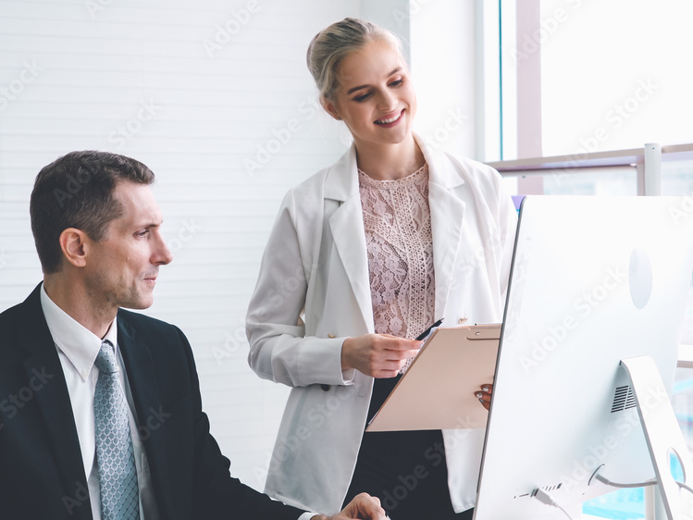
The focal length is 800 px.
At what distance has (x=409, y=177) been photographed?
1.80 m

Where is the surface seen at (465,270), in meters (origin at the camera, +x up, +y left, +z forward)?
(-0.02, -0.25, 1.66)

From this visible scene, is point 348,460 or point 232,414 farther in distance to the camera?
point 232,414

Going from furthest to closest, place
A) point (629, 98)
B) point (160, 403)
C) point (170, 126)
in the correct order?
point (170, 126) > point (629, 98) > point (160, 403)

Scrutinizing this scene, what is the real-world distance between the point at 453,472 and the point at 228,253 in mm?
2043

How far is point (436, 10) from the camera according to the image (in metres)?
3.26

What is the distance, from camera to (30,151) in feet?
10.2

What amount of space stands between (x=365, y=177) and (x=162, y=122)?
1.76 m

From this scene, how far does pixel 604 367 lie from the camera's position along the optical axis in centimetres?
102

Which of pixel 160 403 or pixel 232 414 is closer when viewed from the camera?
pixel 160 403

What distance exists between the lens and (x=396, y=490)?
1604mm

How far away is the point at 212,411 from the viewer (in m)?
3.41

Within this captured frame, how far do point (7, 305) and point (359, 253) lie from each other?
201 cm

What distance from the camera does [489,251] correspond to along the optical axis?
171 cm

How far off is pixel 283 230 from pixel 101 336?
0.47 meters

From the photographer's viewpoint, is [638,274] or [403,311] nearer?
[638,274]

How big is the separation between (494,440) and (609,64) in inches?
91.6

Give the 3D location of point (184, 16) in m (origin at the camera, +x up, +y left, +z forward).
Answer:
(1.02, 0.68, 3.33)

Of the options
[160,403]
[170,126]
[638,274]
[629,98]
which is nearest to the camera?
[638,274]

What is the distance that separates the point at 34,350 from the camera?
1.40 metres

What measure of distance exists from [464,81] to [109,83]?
1463 mm

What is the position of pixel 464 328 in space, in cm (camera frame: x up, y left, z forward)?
(-10, -17, 112)

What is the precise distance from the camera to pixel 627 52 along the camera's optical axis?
2807mm
